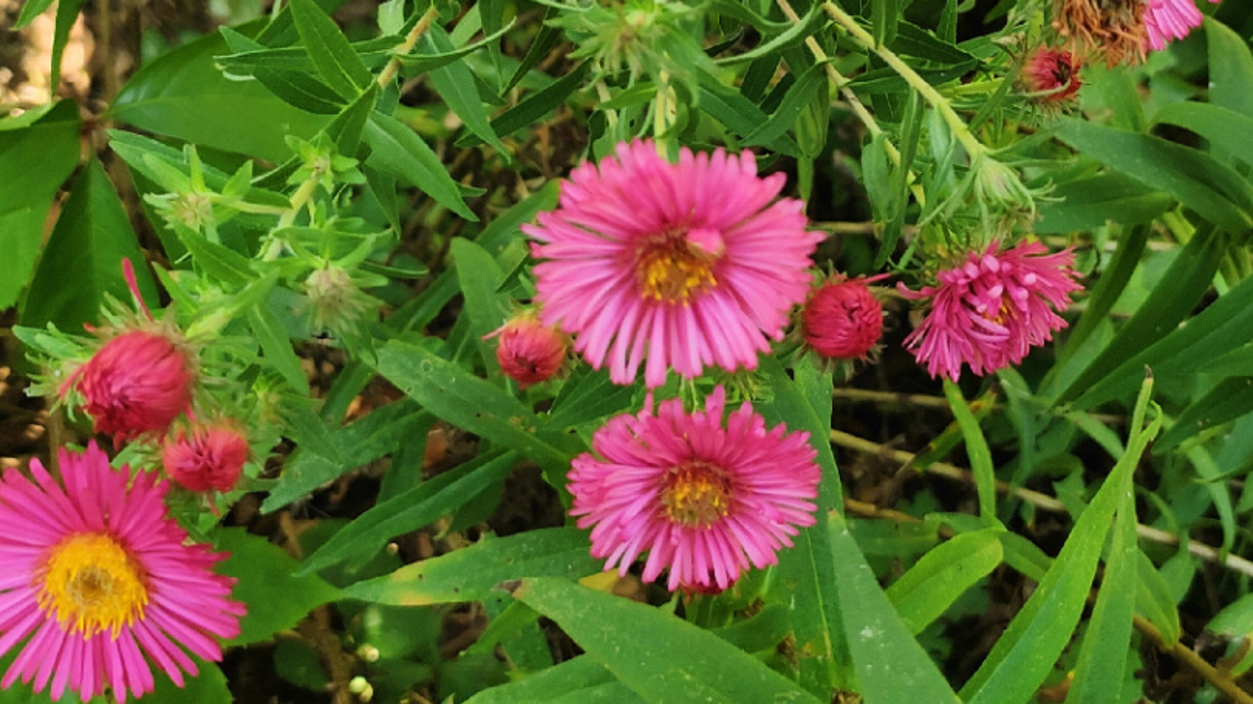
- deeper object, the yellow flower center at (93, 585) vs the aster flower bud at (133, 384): yellow flower center
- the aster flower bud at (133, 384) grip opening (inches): 0.6
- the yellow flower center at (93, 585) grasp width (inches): 0.5
